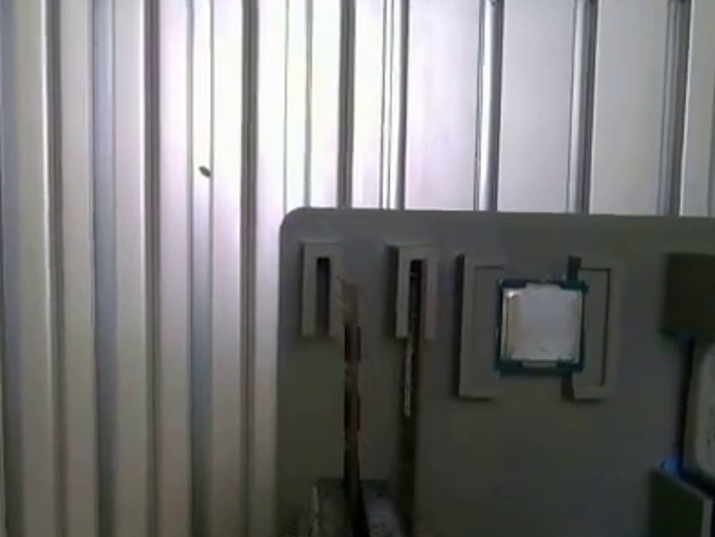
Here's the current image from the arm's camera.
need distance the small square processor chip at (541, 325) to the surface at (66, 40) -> 222 millimetres
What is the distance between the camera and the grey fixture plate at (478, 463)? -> 302 millimetres
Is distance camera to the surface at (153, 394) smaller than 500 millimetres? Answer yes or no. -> yes
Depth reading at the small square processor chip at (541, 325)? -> 290 millimetres
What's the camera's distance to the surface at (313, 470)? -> 296 millimetres
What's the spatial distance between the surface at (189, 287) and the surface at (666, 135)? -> 210 millimetres
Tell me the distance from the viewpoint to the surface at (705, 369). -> 294 millimetres
